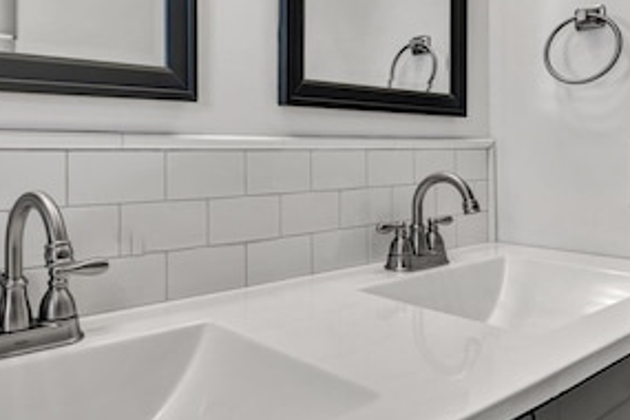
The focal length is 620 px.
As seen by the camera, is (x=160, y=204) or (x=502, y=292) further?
(x=502, y=292)

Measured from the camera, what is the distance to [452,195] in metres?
1.48

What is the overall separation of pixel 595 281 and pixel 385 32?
648 millimetres

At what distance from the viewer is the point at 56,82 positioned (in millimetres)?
809

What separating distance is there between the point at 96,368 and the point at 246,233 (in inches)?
14.9

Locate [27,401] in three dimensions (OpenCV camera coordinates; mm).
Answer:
(-323, 211, 682)

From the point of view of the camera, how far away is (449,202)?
1478 mm

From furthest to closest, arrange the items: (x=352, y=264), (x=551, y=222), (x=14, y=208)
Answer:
(x=551, y=222) → (x=352, y=264) → (x=14, y=208)

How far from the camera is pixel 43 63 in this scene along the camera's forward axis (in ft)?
2.61

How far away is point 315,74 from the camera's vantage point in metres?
1.17

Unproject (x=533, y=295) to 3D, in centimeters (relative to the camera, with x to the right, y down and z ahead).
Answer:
(44, 17, 139)

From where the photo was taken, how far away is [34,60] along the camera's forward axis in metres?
0.79

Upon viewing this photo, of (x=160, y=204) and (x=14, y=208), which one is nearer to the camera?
(x=14, y=208)

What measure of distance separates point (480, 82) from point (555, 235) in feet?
1.30

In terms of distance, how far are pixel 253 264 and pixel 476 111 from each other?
30.5 inches

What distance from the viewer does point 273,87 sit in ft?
3.63

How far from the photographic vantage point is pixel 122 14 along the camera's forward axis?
89 centimetres

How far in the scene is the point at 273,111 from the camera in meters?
1.11

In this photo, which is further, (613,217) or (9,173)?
(613,217)

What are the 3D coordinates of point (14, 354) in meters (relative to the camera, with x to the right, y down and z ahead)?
(-0.35, 0.17, 0.70)

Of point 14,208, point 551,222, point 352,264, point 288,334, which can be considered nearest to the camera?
point 14,208

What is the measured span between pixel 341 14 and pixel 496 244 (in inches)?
28.0

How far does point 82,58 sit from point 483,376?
0.66 meters
